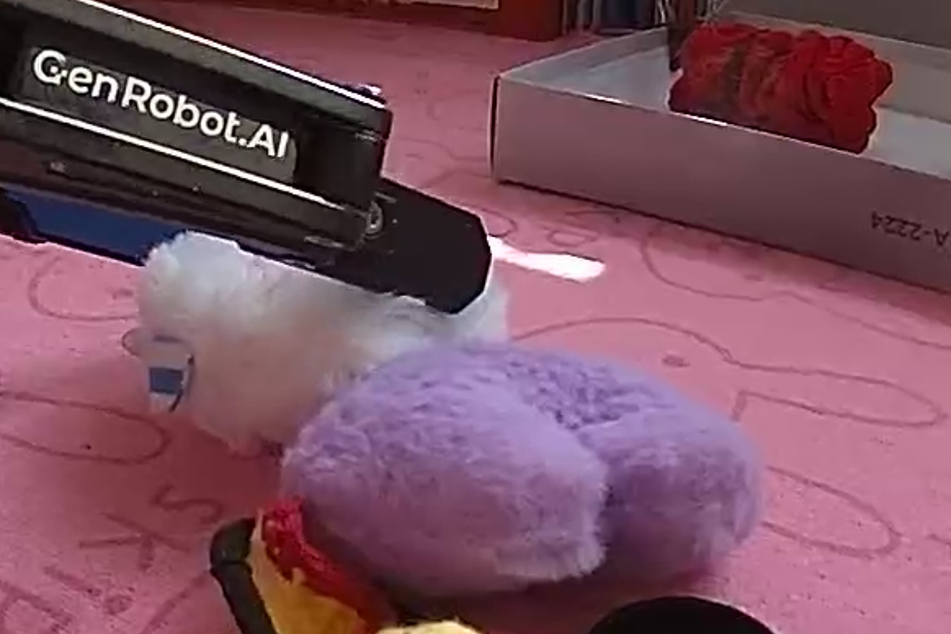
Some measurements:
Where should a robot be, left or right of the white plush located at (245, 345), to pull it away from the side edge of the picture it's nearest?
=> Right.
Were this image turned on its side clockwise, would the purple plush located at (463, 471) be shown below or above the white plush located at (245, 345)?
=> Below.
